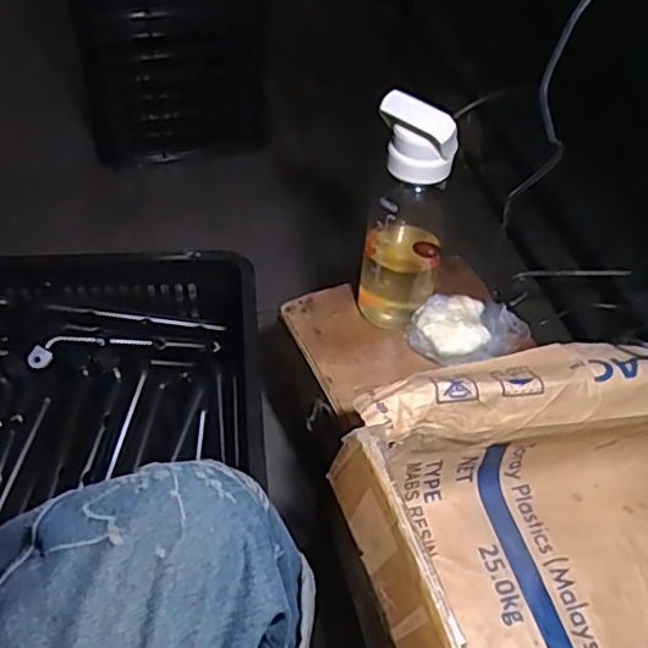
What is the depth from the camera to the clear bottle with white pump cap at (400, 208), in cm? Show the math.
Opposite edges: (420, 99), (393, 328)
Real size across the view ≈ 25.7 cm
Apparent size = √((420 − 393)² + (328 − 99)²) = 231 px
Focal length ≈ 680 px
Distance from the camera = focal length × real size ÷ apparent size = 680 × 25.7 ÷ 231 = 75.7 cm
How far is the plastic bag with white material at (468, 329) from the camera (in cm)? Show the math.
Opposite edges: (406, 328), (531, 333)
Real size across the view ≈ 14.9 cm
Apparent size = √((531 − 406)² + (333 − 328)²) = 125 px
Distance from the camera = focal length × real size ÷ apparent size = 680 × 14.9 ÷ 125 = 81.1 cm
